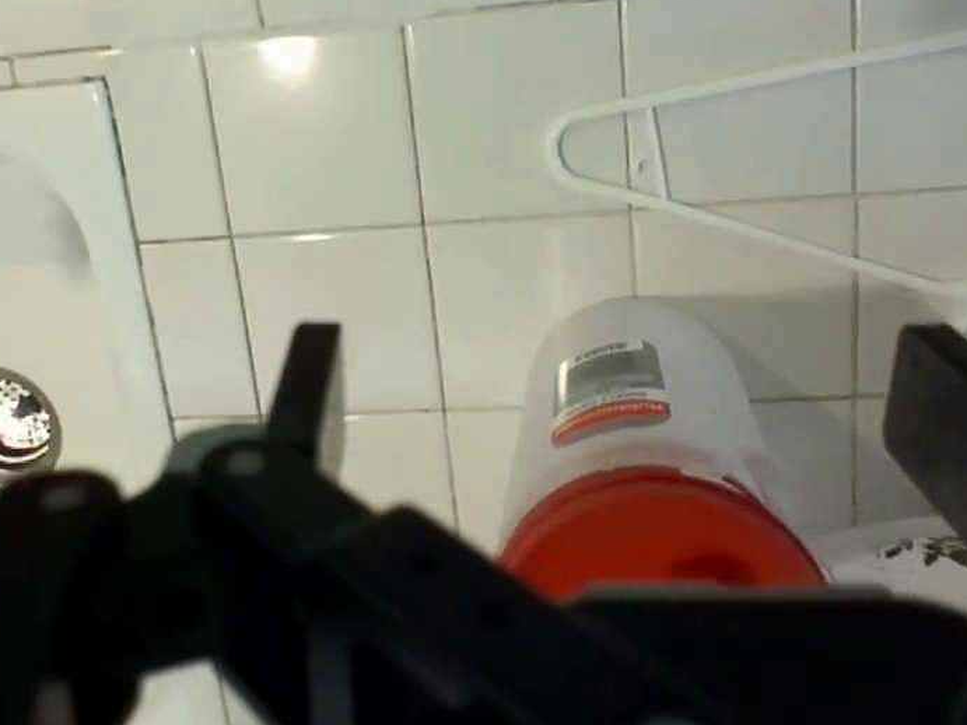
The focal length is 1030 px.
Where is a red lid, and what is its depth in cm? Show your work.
Location: (640, 524)
Opposite edges: (508, 538), (781, 523)
Size in the image = sqrt((781 - 508)^2 + (538 - 523)^2) = 273 px
Real size: about 9.0 cm
Distance = focal length * real size / size in the image = 1030 * 9.0 / 273 = 34.0 cm
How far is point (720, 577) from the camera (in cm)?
32.7
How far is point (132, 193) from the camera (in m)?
0.58
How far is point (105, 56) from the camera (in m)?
0.56
